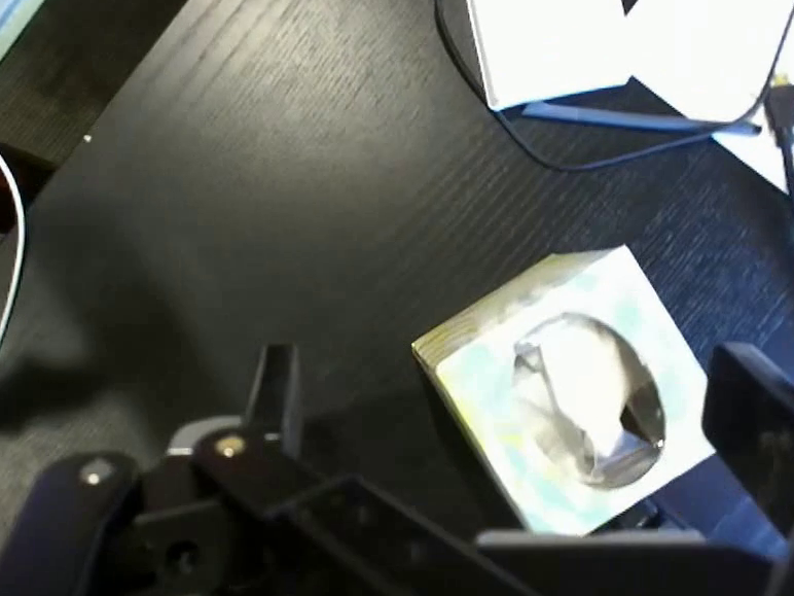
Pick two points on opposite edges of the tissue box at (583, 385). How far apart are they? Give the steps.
Actual size ~ 11.7 cm
Edge pixels: (477, 452), (675, 328)
Apparent size = sqrt((675 - 477)**2 + (452 - 328)**2) = 234 px
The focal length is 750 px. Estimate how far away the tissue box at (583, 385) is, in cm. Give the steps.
Depth = focal length * actual size / apparent size = 750 * 11.7 / 234 = 37.5 cm
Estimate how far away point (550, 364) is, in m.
0.378
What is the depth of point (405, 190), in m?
0.500
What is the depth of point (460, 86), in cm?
49.9
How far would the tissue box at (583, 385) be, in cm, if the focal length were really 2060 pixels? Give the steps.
Depth = focal length * actual size / apparent size = 2060 * 11.7 / 234 = 103.0 cm
